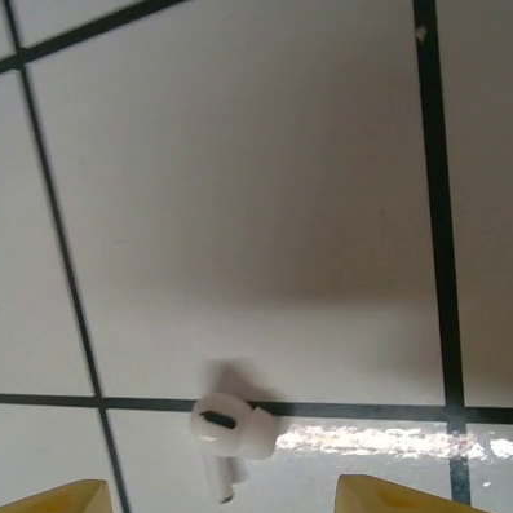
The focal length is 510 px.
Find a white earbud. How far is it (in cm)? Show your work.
Position in the image: (230, 429)
Edges: (203, 452), (275, 430)
Apparent size = √((275 - 203)² + (452 - 430)²) = 75 px
Physical size ≈ 2.1 cm
Depth = focal length × physical size / apparent size = 510 × 2.1 / 75 = 14.3 cm
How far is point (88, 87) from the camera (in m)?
0.130
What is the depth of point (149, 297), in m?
0.139
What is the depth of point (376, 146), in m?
0.104
